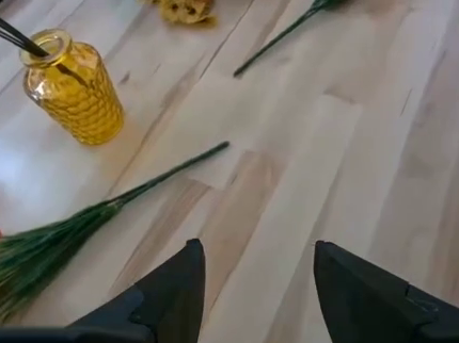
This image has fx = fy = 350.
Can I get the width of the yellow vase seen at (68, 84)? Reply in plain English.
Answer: To fit around the yellow vase seen at (68, 84), the fingers should spread 7.0 cm.
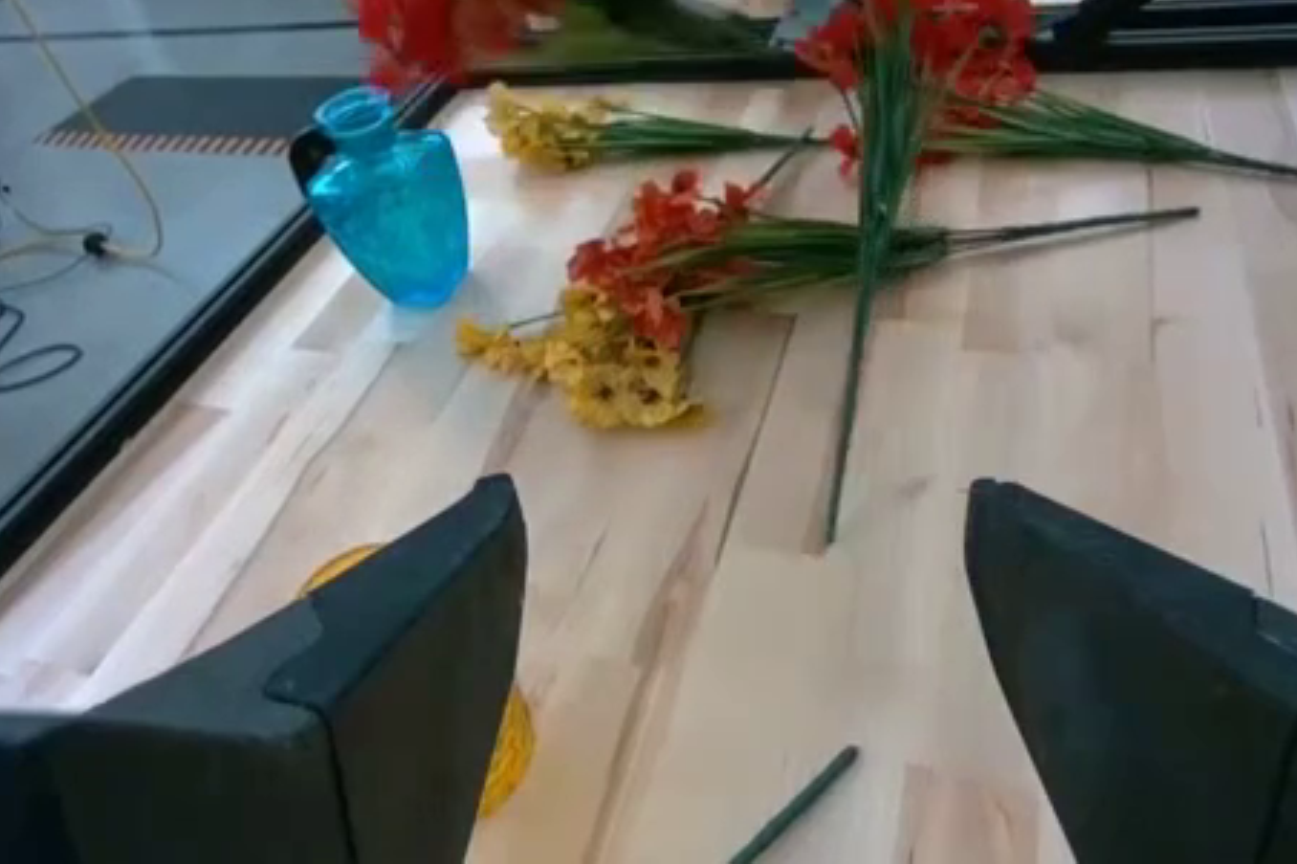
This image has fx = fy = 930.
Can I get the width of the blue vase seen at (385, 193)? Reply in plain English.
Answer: To fit around the blue vase seen at (385, 193), the fingers should spread 12.4 cm.
